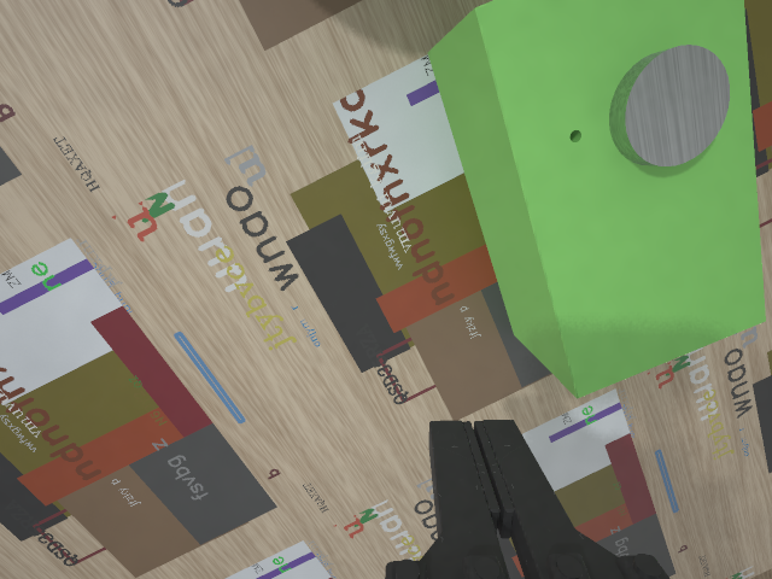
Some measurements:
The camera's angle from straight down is 20 deg.
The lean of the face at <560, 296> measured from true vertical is 90 deg.
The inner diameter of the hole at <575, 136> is 0.4 cm.
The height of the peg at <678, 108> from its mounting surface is 0.8 cm.
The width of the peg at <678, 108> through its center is 3.6 cm.
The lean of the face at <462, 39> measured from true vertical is 0 deg.
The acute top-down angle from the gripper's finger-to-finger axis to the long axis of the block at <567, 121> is 69 deg.
